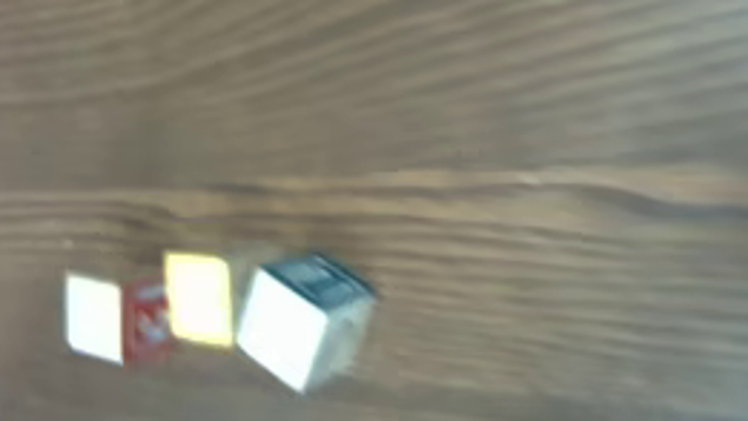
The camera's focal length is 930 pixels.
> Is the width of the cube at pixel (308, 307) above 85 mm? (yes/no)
No.
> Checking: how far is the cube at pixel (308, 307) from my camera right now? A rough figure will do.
Around 302 mm.
